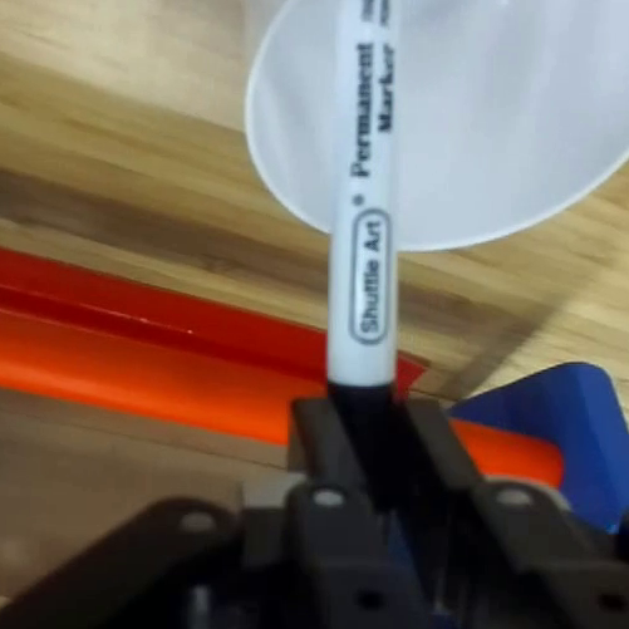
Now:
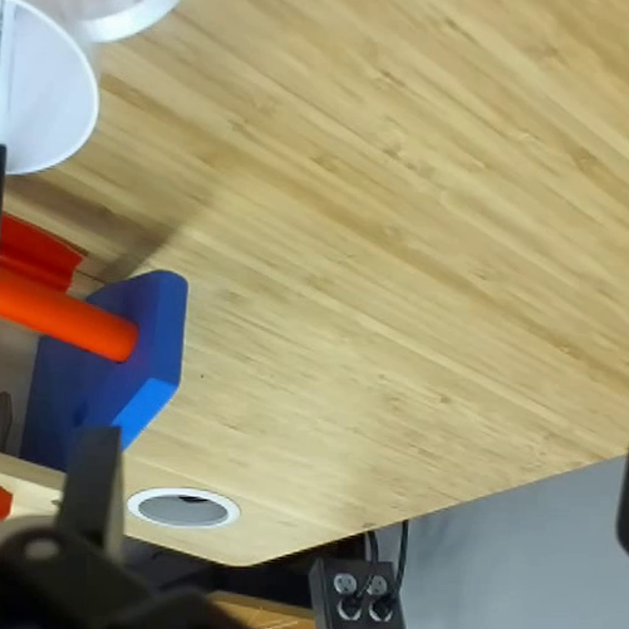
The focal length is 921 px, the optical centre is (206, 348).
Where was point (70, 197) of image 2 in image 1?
[414, 292]
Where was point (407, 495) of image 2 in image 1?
out of view
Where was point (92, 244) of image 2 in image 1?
[437, 349]
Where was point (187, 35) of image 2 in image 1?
hidden
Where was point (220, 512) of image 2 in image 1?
out of view
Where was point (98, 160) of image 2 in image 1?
hidden
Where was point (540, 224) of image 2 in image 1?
out of view
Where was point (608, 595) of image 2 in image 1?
out of view
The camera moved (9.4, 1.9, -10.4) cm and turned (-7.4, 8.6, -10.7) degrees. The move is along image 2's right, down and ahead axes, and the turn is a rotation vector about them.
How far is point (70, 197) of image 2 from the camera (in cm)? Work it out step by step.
Match in image 1: (414, 292)
Lens distortion: small
Without the rotation = (414, 292) rotated by (7.4, -8.6, 10.7) degrees = (293, 201)
Shift in x = 293 - 70 = 223 px
Pixels from centre = 293 - 206 = 87 px
Depth = (focal length * move right - pixels from centre * move ahead) / shift = (921 * 9.4 - 87 * (-10.4)) / 223 = (8657.4 - (-904.8)) / 223 = 9562.2 / 223 = 42.9 cm
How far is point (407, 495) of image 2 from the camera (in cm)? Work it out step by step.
Match in image 1: out of view, so can't triangulate
Estimated depth: about 72.3 cm
